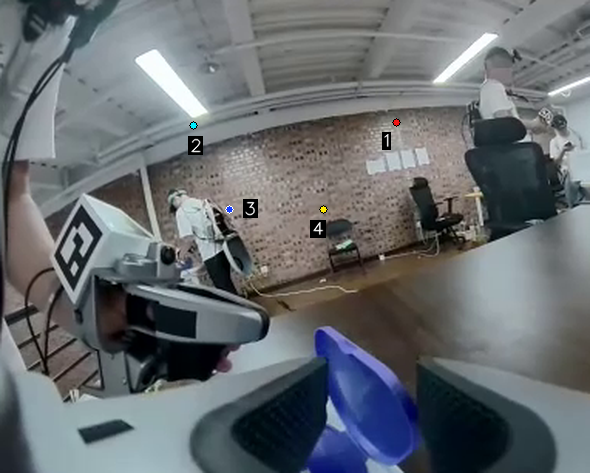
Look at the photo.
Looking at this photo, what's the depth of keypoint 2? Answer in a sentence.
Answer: Seen from the camera, keypoint 2 lies at a depth of 10.7ft.
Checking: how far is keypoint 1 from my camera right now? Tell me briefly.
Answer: Looking through the camera, keypoint 1 is about 11.3ft away.
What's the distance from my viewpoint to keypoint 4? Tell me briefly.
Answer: The photo places keypoint 4 at a depth of 11.8ft.
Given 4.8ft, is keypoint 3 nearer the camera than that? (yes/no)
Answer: no
